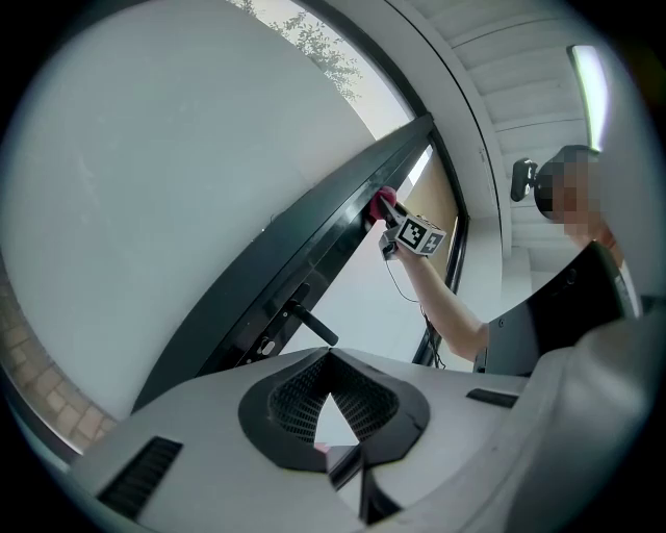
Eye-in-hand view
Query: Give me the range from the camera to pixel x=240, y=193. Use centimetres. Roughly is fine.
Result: 26
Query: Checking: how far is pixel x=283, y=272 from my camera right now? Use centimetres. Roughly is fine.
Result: 26
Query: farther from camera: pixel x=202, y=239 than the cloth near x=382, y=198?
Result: No.
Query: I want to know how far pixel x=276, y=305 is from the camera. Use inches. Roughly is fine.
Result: 10
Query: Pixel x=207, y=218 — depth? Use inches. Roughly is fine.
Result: 9
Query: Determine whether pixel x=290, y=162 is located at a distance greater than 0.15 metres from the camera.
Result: Yes.
